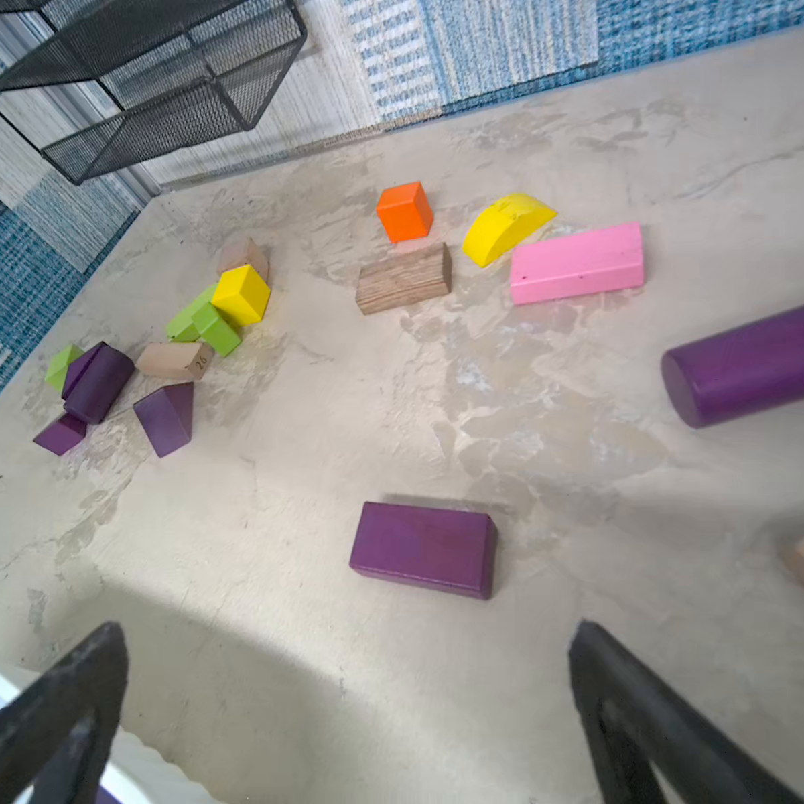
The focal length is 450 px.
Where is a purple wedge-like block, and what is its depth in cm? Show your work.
Pixel: (163, 411)
Edges: (160, 388), (187, 442)
Apparent size = √((187 − 160)² + (442 − 388)²) = 60 px
Physical size ≈ 4.0 cm
Depth = focal length × physical size / apparent size = 450 × 4.0 / 60 = 30.0 cm
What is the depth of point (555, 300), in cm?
24.0
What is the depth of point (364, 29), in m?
0.404
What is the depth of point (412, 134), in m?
0.405
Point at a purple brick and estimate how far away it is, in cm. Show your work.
Pixel: (431, 548)
Edges: (357, 531), (493, 558)
Apparent size = √((493 − 357)² + (558 − 531)²) = 139 px
Physical size ≈ 6.0 cm
Depth = focal length × physical size / apparent size = 450 × 6.0 / 139 = 19.4 cm
